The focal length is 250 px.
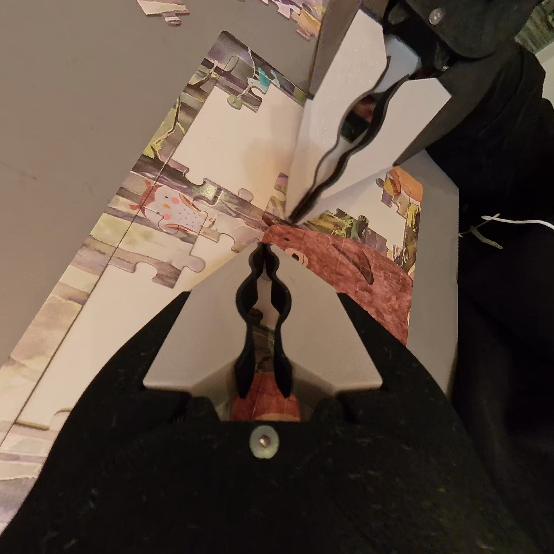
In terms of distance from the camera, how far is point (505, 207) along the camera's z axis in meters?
0.284

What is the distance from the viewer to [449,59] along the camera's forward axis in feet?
0.416

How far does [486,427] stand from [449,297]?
0.101m

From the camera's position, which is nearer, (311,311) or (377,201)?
(311,311)

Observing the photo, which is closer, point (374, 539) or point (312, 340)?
point (374, 539)

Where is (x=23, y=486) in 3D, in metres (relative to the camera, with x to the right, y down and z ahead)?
(-0.094, 0.077, 0.092)

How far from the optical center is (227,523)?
0.135 ft

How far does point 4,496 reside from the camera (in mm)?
89

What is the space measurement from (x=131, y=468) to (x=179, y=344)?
32mm

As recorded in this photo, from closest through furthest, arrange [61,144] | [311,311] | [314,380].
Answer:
[314,380], [311,311], [61,144]

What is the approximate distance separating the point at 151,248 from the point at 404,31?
16.8 centimetres

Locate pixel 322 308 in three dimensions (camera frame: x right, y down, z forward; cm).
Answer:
(1.6, 1.1, 9.0)

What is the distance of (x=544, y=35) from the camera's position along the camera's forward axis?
3171mm

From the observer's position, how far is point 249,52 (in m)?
0.181

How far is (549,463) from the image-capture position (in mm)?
173

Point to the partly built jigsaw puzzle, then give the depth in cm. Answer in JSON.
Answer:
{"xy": [342, 253], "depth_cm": 18.6}

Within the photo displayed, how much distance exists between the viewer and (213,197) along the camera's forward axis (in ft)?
0.484

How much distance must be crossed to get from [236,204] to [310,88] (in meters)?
0.072
